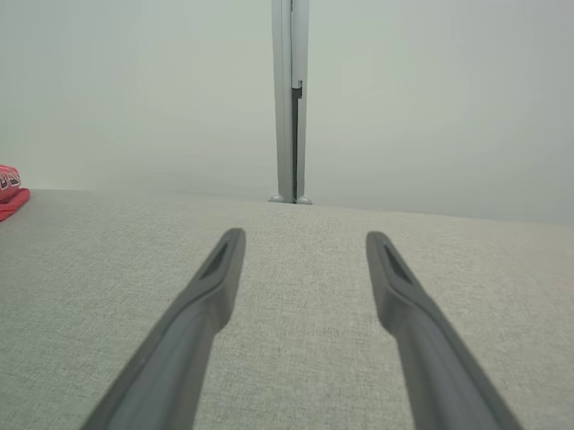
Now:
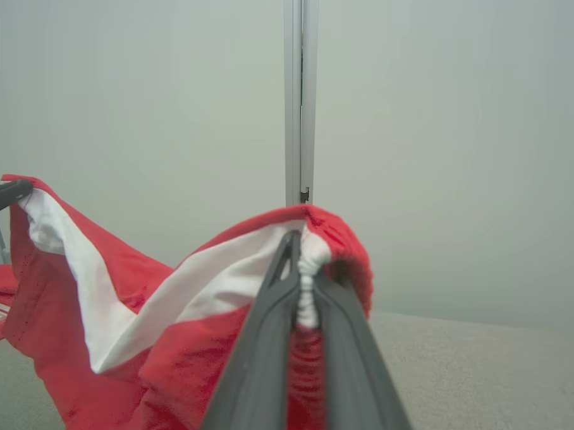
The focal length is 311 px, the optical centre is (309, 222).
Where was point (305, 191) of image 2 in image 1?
[297, 87]
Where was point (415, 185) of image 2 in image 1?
[425, 76]
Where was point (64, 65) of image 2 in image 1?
out of view
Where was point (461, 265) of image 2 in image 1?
[471, 172]
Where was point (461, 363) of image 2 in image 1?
[489, 251]
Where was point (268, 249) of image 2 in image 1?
moved
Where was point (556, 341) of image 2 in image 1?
out of view
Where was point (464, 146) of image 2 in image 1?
[486, 24]
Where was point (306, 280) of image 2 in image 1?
moved
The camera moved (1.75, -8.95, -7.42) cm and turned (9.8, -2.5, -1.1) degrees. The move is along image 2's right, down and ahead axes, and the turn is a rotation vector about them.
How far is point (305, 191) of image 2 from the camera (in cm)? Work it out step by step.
In image 1: (297, 87)
Lens distortion: small
Corrected for the turn = (297, 87) rotated by (-9.8, 2.5, 1.1) degrees = (313, 146)
Disparity in y = 146 − 191 = -45 px
Pixels from centre = 146 − 222 = -76 px
Depth = (focal length × move down − pixels from centre × move ahead) ÷ disparity = (311 × (-8.95) − (-76) × (-7.42)) ÷ (-45) = (-2783.45 − 563.92) ÷ (-45) = -3347.37 ÷ (-45) = 74.4 cm
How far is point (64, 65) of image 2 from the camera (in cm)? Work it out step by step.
In image 1: out of view, so can't triangulate
Depth ≈ 76.1 cm
